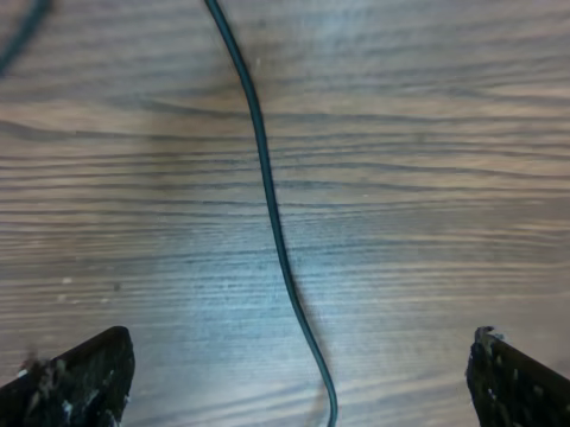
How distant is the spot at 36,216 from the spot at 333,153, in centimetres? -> From the spot at 333,153 to the spot at 36,216 it is 13.8cm.
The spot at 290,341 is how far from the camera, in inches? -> The z-distance from the camera to the spot at 290,341 is 8.4in.
